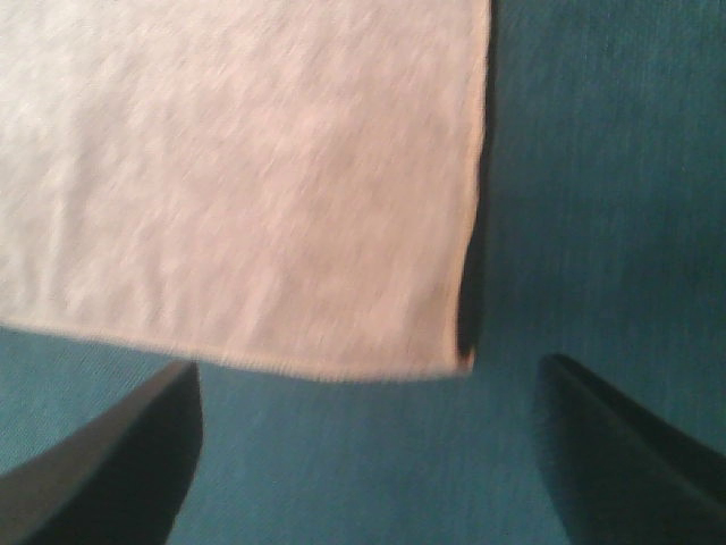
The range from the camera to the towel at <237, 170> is 8.6 in.
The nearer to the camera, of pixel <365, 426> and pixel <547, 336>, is pixel <547, 336>.
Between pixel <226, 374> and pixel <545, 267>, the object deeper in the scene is pixel <226, 374>.
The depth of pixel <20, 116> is 10.4 in.
